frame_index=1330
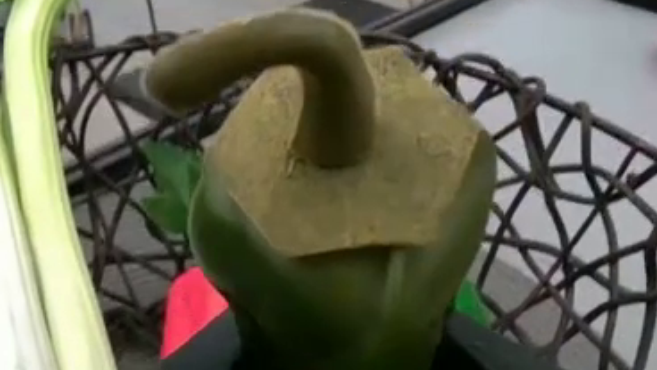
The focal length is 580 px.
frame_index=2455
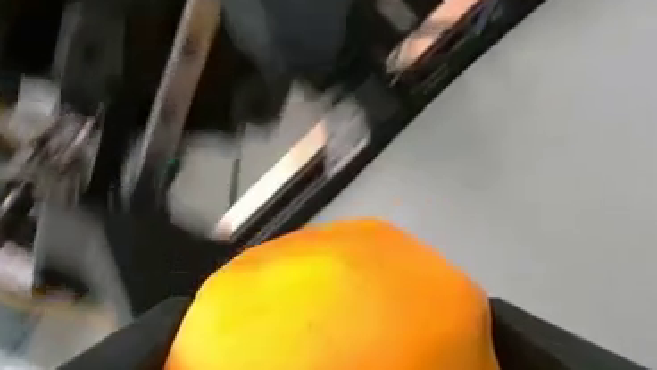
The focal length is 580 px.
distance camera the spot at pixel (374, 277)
Roughly 7.7 centimetres

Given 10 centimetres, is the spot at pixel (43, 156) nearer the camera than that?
No

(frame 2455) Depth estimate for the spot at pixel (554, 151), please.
Roughly 38.9 centimetres

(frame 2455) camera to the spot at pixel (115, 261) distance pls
Roughly 14.5 centimetres

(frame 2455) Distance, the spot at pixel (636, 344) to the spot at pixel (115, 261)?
Roughly 23.6 centimetres

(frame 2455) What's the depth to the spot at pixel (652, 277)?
Roughly 28.4 centimetres

